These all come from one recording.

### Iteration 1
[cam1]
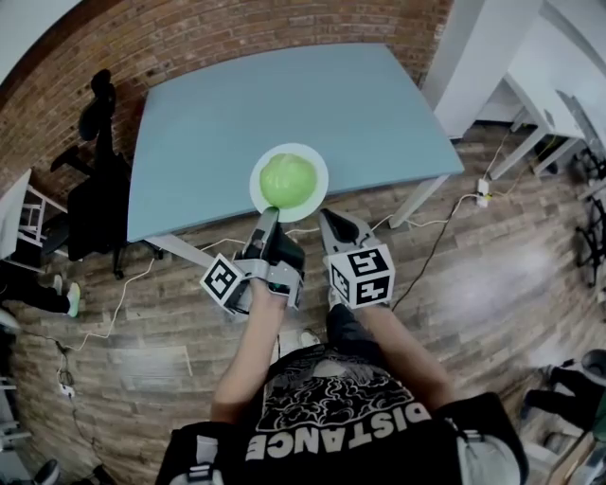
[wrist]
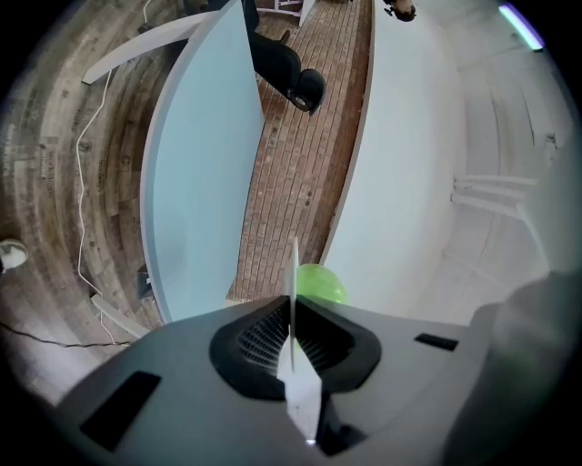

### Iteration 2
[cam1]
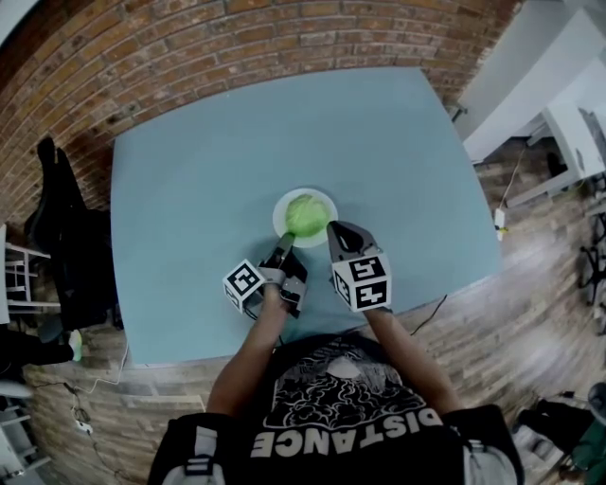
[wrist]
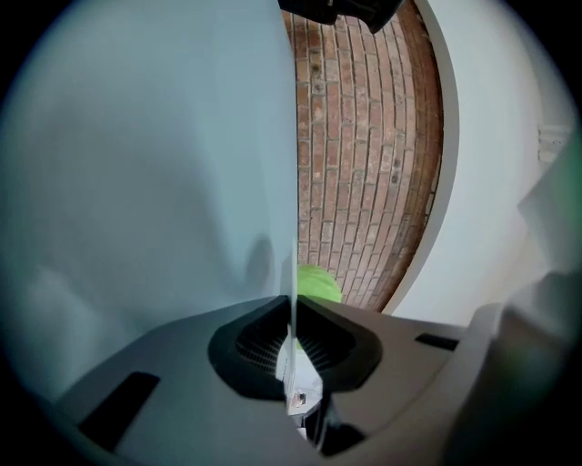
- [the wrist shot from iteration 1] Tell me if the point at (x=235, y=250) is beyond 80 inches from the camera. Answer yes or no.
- No.
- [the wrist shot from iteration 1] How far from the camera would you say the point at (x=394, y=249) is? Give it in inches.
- ~41.1 inches.
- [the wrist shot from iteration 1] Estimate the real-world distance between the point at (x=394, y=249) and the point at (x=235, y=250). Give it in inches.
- ~51.4 inches.
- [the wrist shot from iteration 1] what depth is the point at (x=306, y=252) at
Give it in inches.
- ~43.6 inches.
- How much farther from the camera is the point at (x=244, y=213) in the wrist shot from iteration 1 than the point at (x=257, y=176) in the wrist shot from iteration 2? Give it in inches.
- 31.2 inches.
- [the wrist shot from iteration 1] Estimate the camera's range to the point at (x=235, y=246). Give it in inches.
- ~35.2 inches.
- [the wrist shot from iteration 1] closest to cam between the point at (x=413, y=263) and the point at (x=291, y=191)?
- The point at (x=291, y=191).
